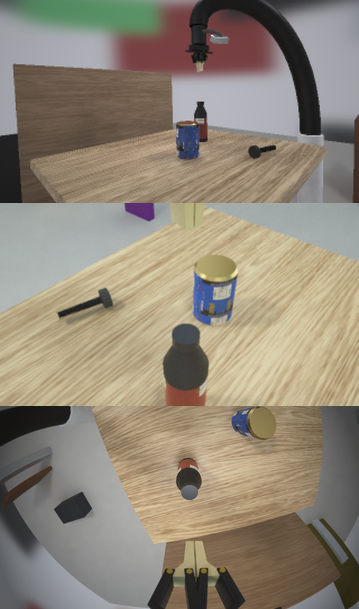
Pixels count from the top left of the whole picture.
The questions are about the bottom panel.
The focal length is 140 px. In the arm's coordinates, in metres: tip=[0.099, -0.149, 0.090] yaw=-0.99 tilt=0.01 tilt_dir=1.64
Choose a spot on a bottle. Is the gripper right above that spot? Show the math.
Bottle: at (188, 479)
Where the gripper would land: (190, 491)
Error right in the picture ≈ -0.003 m
Error up in the picture ≈ 0.014 m
Picture right, in the arm's axes = (cos(yaw), sin(yaw)) = (cos(-0.99), sin(-0.99)) = (0.549, -0.836)
Picture up, in the arm's axes = (-sin(yaw), cos(yaw)) = (0.836, 0.549)
Move = error right · picture right + error up · picture up = -0.003 · (0.549, -0.836) + 0.014 · (0.836, 0.549) = (0.010, 0.010) m
Goal = tip + move = (0.099, -0.149) + (0.010, 0.010) = (0.109, -0.139) m
Length of the move = √(0.010² + 0.010²) = 0.014 m
Lined up (within 0.02 m)? 0.014 < 0.02, so yes
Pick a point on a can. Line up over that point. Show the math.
Can: at (255, 423)
Where the gripper would land: (190, 491)
Error right in the picture ≈ 0.132 m
Error up in the picture ≈ 0.131 m
Picture right, in the arm's axes = (cos(yaw), sin(yaw)) = (cos(-0.99), sin(-0.99)) = (0.549, -0.836)
Picture up, in the arm's axes = (-sin(yaw), cos(yaw)) = (0.836, 0.549)
Move = error right · picture right + error up · picture up = 0.132 · (0.549, -0.836) + 0.131 · (0.836, 0.549) = (0.182, -0.038) m
Goal = tip + move = (0.099, -0.149) + (0.182, -0.038) = (0.281, -0.187) m
Length of the move = √(0.182² + (-0.038)²) = 0.186 m
Already lined up (within 0.02 m)? 0.186 ≥ 0.02, so no
